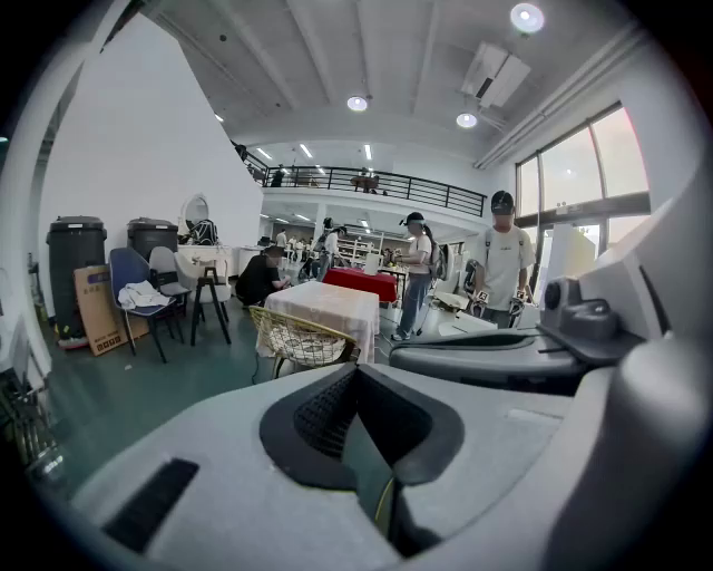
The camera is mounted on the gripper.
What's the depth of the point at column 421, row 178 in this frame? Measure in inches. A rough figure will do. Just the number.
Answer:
174
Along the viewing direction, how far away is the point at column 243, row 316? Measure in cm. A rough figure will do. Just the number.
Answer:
188
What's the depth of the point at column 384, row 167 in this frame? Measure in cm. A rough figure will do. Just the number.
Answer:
467
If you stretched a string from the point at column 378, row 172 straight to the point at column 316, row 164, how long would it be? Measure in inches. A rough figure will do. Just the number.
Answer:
86
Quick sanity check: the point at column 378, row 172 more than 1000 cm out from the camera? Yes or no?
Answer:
No
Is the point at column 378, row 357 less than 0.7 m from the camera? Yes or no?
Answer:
No
